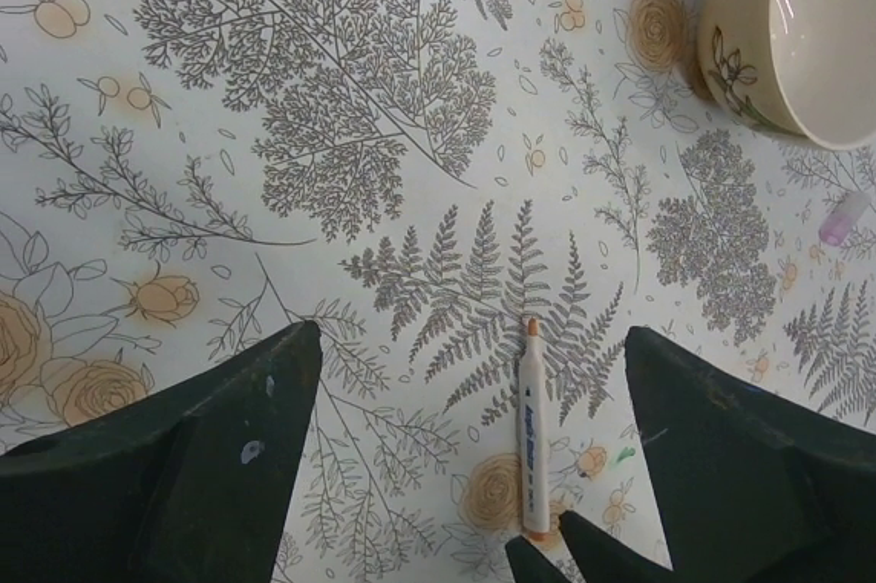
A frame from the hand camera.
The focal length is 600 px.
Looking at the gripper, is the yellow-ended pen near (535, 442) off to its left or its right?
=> Right.
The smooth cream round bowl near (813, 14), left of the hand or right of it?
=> Right.
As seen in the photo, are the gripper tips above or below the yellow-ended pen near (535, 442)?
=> Above.
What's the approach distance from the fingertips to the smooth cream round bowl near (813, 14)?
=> About 21.2 cm.
